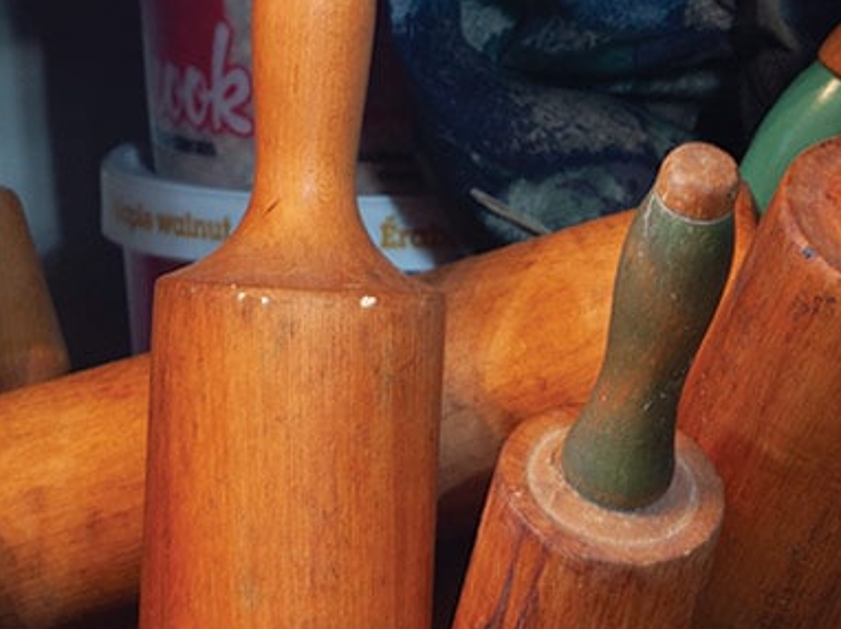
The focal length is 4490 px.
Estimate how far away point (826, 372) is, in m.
1.023
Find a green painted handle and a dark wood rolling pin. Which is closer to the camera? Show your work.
Green painted handle: at (657, 330), depth ≈ 96.8 cm
Dark wood rolling pin: at (93, 454), depth ≈ 113.1 cm
Depths: 96.8 < 113.1
Closer: green painted handle
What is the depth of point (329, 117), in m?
1.076
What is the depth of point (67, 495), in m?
1.125
